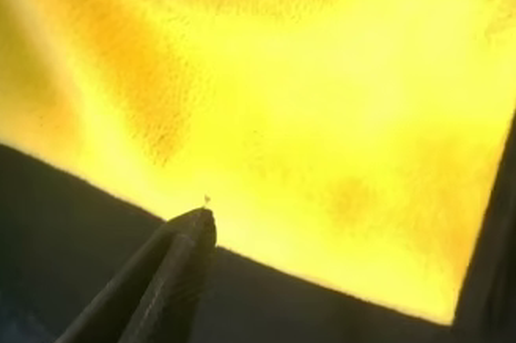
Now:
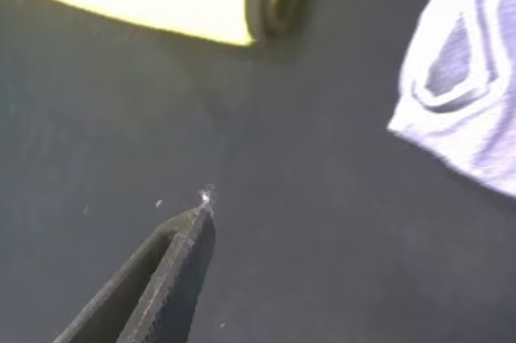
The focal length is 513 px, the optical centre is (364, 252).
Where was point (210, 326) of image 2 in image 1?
out of view
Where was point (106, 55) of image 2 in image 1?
[226, 289]
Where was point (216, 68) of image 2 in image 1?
[377, 325]
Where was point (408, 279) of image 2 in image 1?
out of view
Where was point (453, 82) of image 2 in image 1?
out of view
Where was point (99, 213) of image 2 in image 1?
out of view
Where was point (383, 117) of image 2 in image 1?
out of view
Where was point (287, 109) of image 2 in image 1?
out of view
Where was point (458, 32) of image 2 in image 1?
out of view
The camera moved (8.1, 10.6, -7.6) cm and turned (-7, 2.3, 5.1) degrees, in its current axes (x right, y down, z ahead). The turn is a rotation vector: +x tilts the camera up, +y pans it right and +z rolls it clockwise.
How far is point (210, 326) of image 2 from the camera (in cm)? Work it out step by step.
In image 1: out of view, so can't triangulate
Estimated depth ≈ 32.5 cm
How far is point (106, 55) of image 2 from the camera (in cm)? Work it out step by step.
In image 1: (226, 289)
Lens distortion: small
With the camera's turn undone = (226, 289) rotated by (7, -2.3, -5.1) degrees = (205, 240)
Shift in y = 240 - 55 = 185 px
Pixels from centre = 240 - 252 = -12 px
Depth = (focal length · move down - pixels from centre · move ahead) / shift = (513 · 10.6 - (-12) · (-7.6)) / 185 = (5437.8 - 91.2) / 185 = 5346.6 / 185 = 28.9 cm
